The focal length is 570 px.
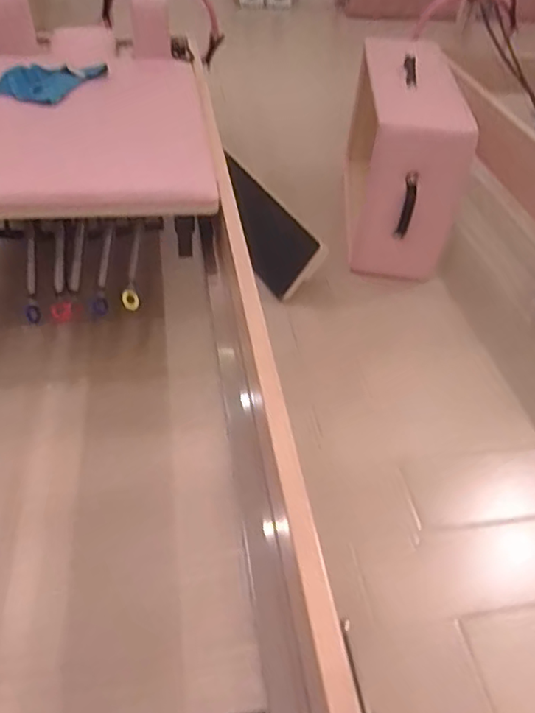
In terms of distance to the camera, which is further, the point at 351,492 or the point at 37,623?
the point at 351,492

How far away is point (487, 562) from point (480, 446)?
24.8 cm

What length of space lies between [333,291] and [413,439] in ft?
1.460

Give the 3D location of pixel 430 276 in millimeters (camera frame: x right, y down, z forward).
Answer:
(413, -202, 1445)

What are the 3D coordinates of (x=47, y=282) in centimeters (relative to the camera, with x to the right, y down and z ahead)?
(-46.9, -15.8, 121.9)

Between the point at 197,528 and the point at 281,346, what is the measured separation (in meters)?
0.458

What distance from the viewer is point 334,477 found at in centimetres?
104.2

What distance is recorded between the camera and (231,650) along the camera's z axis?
2.725 feet

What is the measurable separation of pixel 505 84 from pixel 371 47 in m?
0.723

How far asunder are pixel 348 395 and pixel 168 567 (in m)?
0.500

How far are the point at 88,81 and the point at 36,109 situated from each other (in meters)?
0.158

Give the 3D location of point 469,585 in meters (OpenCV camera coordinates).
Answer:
(0.327, 0.372, 0.928)

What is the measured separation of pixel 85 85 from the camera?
1316 millimetres

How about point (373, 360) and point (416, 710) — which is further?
point (373, 360)

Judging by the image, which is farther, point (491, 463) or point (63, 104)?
point (63, 104)

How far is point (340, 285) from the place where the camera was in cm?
141.8

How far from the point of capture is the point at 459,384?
124.1cm

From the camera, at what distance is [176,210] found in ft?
3.459

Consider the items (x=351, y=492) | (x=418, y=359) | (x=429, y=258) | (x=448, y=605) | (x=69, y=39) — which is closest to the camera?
(x=448, y=605)

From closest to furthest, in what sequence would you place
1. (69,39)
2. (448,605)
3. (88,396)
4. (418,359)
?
1. (448,605)
2. (88,396)
3. (418,359)
4. (69,39)

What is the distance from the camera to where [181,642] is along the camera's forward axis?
84.6 cm

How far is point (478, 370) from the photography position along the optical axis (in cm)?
128.6

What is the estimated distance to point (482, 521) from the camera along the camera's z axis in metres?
1.019
